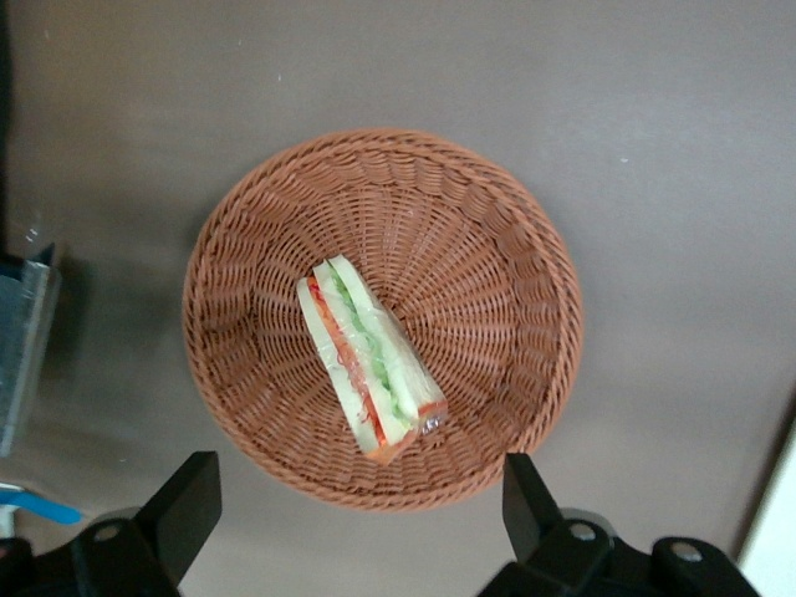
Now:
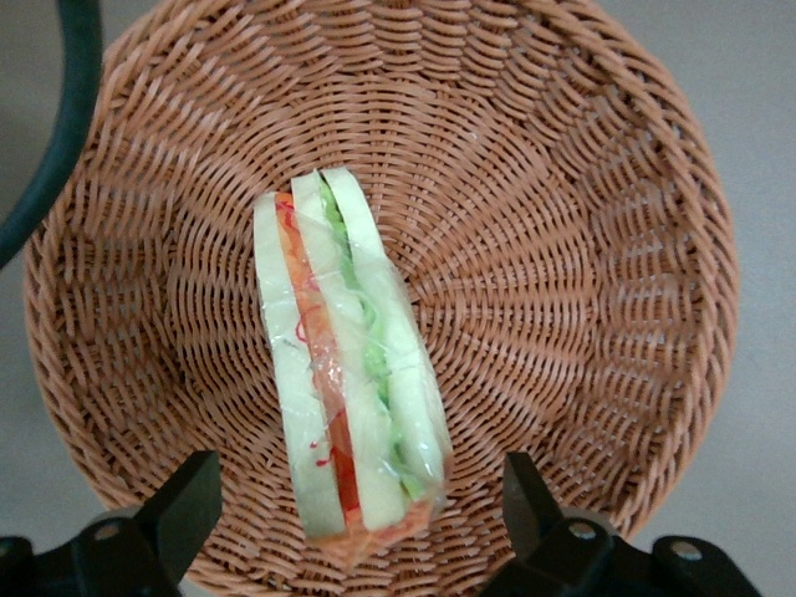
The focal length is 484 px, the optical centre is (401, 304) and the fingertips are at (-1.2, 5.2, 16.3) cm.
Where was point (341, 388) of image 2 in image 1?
[365, 385]
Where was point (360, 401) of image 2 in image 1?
[374, 389]
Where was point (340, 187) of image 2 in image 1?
[341, 269]
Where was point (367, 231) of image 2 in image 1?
[362, 295]
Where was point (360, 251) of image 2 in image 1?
[360, 307]
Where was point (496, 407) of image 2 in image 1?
[467, 366]
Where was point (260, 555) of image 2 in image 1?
[328, 471]
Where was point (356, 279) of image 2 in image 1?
[361, 324]
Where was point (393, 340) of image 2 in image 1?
[385, 354]
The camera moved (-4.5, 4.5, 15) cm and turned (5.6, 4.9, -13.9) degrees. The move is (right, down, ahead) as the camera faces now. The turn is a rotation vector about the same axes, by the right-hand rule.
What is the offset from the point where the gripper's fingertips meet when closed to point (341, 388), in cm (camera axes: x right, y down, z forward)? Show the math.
In image 1: (365, 385)
Lens distortion: small
With the camera's turn undone = (365, 385) rotated by (-5.6, -4.9, 13.9) degrees = (297, 419)
Shift in x = 297 - 341 = -44 px
Pixels from centre = 297 - 401 = -104 px
Depth = (focal length * move right - pixels from centre * move ahead) / shift = (484 * (-4.5) - (-104) * 15) / (-44) = (-2178 - (-1560)) / (-44) = -618 / (-44) = 14.0 cm
Right of the camera = (x - centre x) * depth / focal length = (341 - 401) * 14.0 / 484 = -1.7 cm
Down from the camera = (y - centre y) * depth / focal length = (388 - 304) * 14.0 / 484 = 2.4 cm
From the fingertips = (right, down, depth) - fingertips = (-1.7, 2.4, 14.0) - (-1.2, 5.2, 16.3) = (-0.5, -2.8, -2.3) cm
Between the fingers? no
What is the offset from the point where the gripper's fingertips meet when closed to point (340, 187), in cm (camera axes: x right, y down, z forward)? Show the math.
In image 1: (341, 269)
Lens distortion: small
With the camera's turn undone = (341, 269) rotated by (-5.6, -4.9, 13.9) degrees = (304, 297)
Shift in y = 297 - 187 = 110 px
Pixels from centre = 297 - 304 = -7 px
Depth = (focal length * move down - pixels from centre * move ahead) / shift = (484 * 4.5 - (-7) * 15) / 110 = (2178 - (-105)) / 110 = 2283 / 110 = 20.8 cm
Right of the camera = (x - centre x) * depth / focal length = (340 - 401) * 20.8 / 484 = -2.6 cm
Down from the camera = (y - centre y) * depth / focal length = (187 - 304) * 20.8 / 484 = -5.0 cm
From the fingertips = (right, down, depth) - fingertips = (-2.6, -5.0, 20.8) - (-1.2, 5.2, 16.3) = (-1.4, -10.2, 4.5) cm
Between the fingers? no
